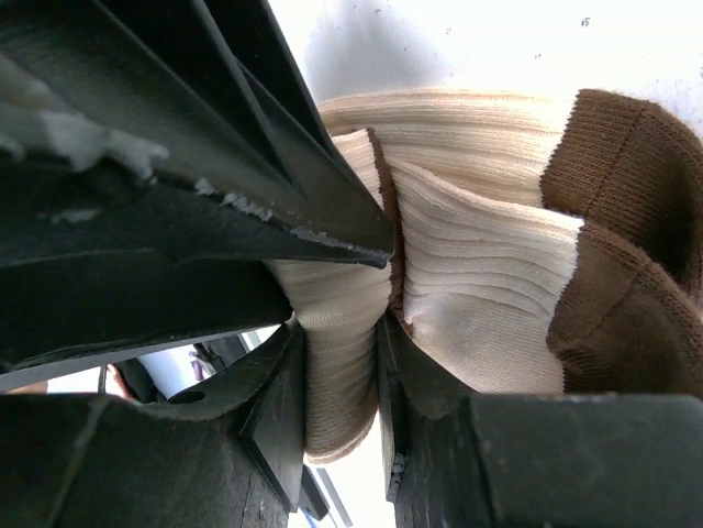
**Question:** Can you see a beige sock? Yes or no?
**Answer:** Yes.

